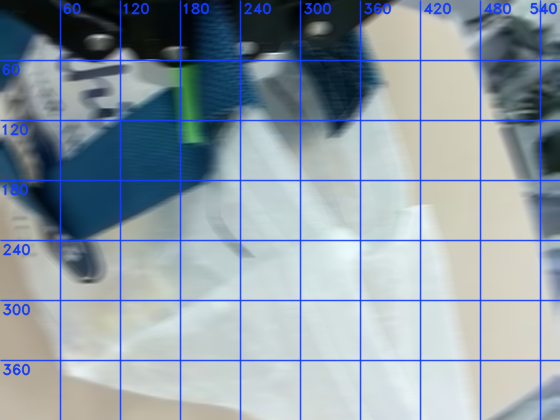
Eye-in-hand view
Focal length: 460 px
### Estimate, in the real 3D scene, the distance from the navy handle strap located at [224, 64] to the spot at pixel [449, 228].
47.2 cm.

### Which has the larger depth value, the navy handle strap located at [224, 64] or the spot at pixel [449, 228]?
The spot at pixel [449, 228].

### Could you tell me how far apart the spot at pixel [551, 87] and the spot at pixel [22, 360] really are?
201.7 cm.

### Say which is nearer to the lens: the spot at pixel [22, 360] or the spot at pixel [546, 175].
The spot at pixel [22, 360].

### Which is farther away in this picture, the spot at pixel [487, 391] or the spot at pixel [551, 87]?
The spot at pixel [551, 87].

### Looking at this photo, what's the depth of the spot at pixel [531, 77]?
158.9 cm.

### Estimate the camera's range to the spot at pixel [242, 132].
12.1 cm.

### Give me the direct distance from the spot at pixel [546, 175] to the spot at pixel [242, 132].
200.3 cm.

